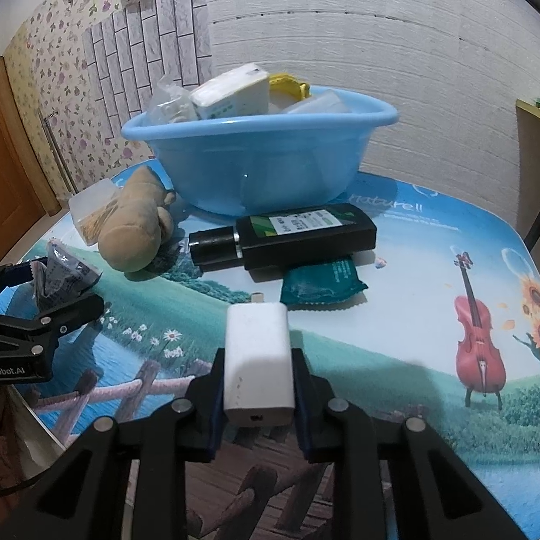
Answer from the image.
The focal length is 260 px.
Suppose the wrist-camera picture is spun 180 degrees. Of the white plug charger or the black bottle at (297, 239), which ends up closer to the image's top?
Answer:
The white plug charger.
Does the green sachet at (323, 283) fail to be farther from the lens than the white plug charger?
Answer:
No.
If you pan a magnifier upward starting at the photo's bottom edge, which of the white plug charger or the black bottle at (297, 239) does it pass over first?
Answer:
The white plug charger.
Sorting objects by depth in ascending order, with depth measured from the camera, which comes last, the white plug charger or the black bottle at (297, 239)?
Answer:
The black bottle.
